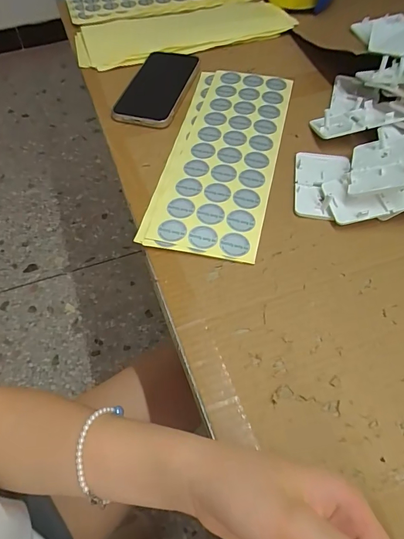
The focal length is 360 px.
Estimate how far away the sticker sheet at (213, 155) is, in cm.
39.7
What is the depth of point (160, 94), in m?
0.459
